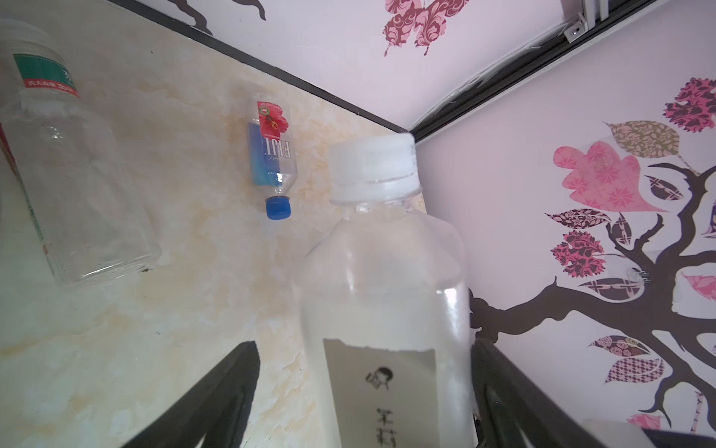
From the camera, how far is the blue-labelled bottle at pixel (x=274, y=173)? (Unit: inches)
Around 12.7 in
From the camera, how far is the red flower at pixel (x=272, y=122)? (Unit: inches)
Around 13.1 in
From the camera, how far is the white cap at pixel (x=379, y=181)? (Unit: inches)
Around 3.5 in
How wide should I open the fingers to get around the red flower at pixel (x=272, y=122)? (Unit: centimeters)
Around 3.6 cm
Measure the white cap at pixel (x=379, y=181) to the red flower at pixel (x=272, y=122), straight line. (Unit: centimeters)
Around 29.3 cm
